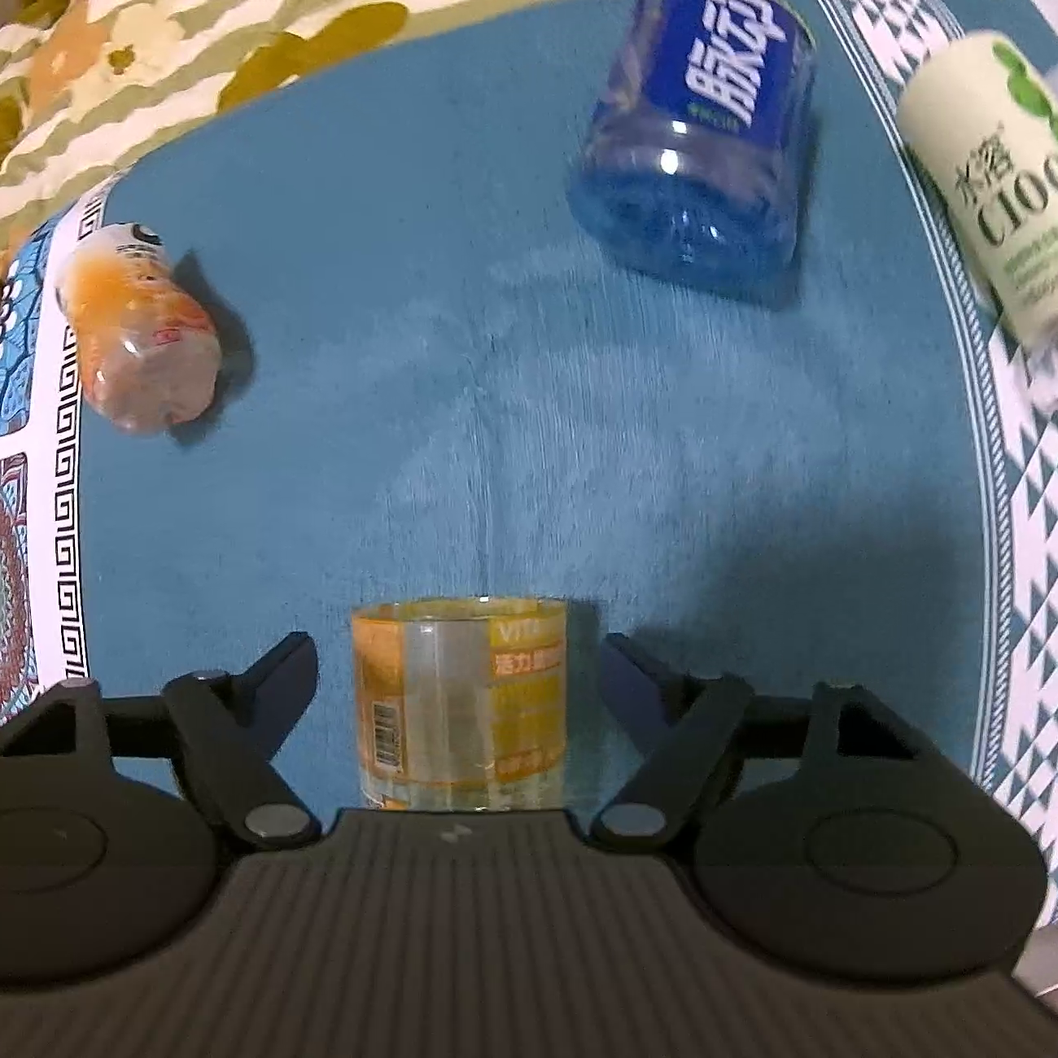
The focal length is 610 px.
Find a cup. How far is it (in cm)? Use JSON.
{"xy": [460, 705], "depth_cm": 13.5}
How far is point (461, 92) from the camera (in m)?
0.21
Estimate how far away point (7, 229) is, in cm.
69.9
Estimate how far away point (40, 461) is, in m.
0.30
